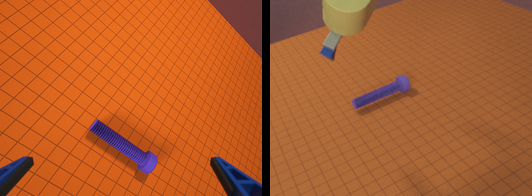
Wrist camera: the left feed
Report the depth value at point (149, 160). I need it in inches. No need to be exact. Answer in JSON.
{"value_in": 10}
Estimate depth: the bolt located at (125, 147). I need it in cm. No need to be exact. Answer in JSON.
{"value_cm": 25}
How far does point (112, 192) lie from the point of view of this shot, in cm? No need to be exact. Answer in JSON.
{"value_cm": 26}
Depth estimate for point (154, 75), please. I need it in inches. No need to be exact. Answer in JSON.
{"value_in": 13}
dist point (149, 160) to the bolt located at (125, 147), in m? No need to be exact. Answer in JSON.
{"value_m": 0.04}
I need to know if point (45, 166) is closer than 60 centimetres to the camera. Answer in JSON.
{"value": true}
